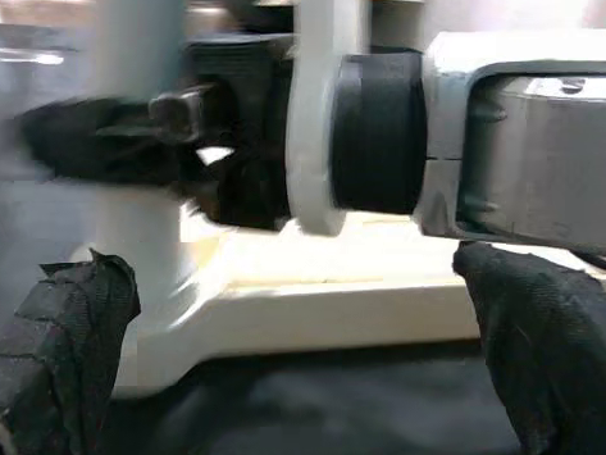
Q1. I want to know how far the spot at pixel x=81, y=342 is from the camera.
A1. around 2.9in

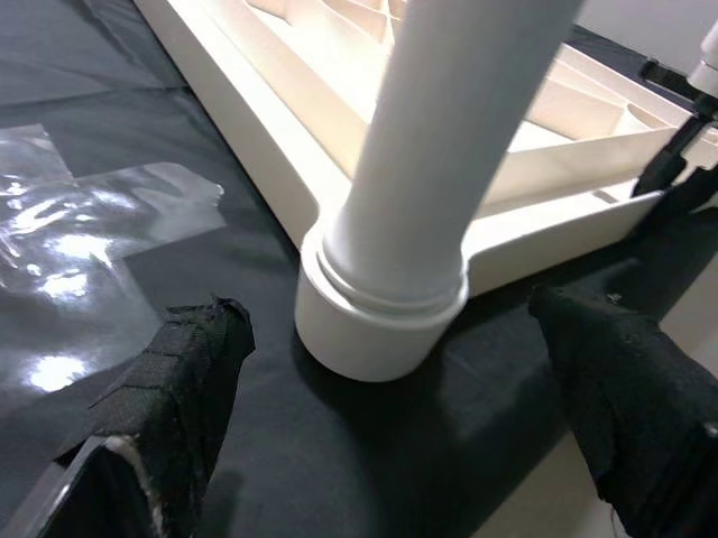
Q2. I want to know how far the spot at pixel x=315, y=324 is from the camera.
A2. around 5.1in

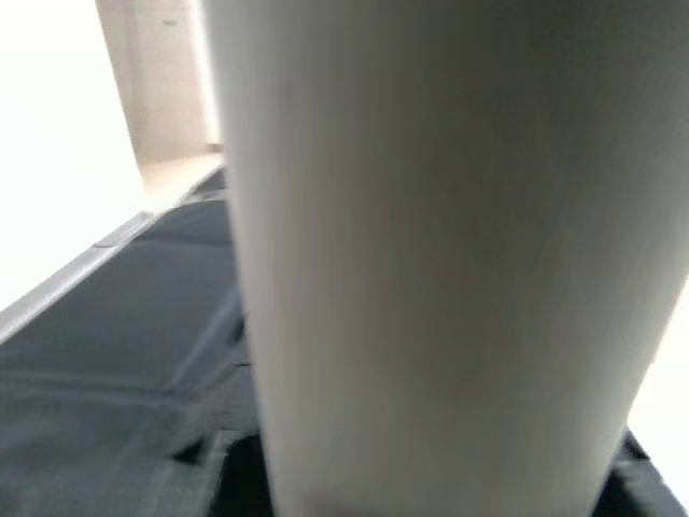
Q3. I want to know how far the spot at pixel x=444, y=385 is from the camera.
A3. around 2.1in

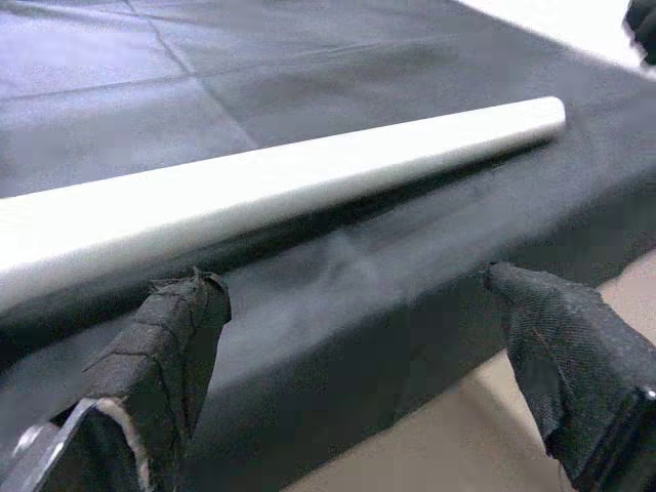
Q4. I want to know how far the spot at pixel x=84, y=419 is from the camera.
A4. around 2.2in

